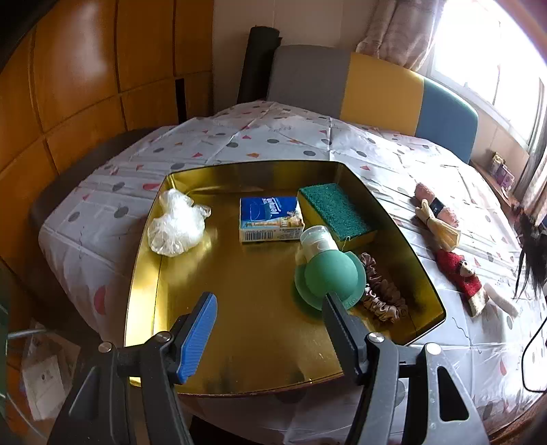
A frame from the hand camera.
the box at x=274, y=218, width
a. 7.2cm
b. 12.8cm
a. 7.2cm
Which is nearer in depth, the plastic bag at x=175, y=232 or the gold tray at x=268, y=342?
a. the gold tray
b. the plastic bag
a. the gold tray
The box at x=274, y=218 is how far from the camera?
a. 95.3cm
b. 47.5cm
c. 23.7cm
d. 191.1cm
c. 23.7cm
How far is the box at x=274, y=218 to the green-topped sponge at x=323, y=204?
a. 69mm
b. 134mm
a. 69mm
